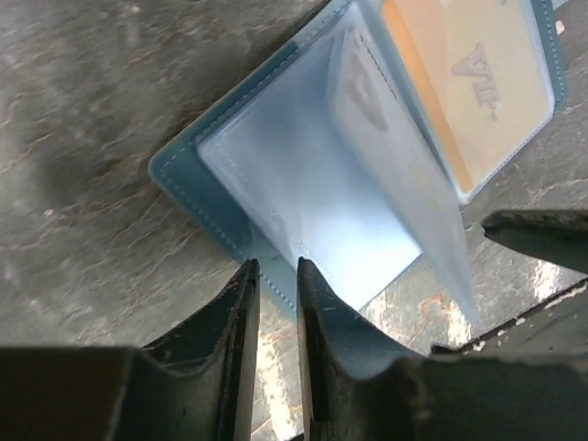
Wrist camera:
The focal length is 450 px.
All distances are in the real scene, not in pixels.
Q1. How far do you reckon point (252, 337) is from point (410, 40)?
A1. 11.0 cm

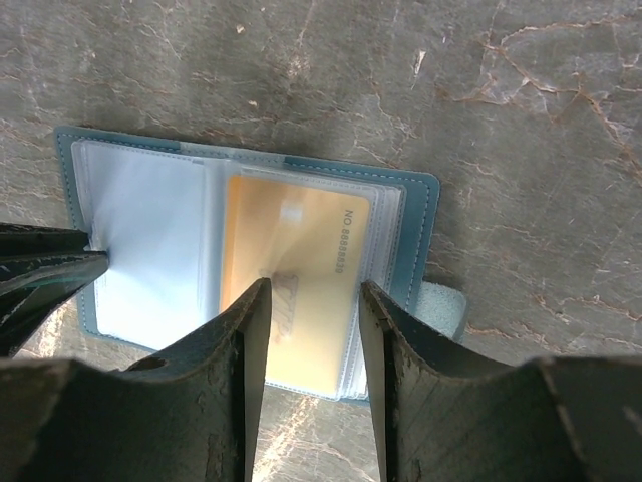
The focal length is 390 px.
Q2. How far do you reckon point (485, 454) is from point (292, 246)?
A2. 11.4 cm

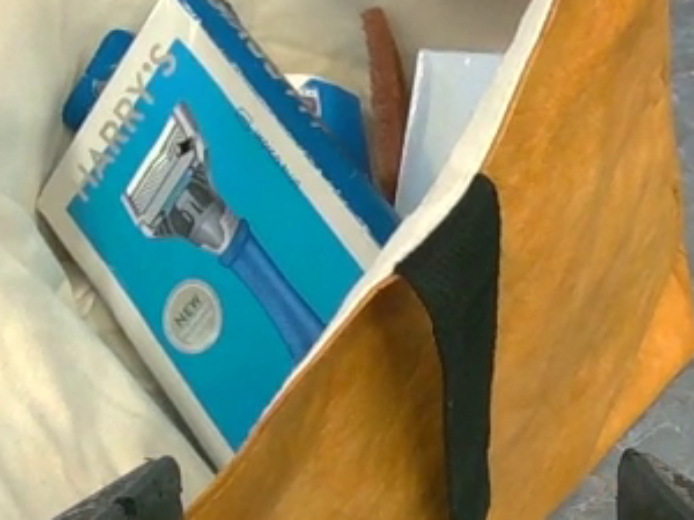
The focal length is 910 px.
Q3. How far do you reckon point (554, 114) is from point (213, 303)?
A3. 15.3 cm

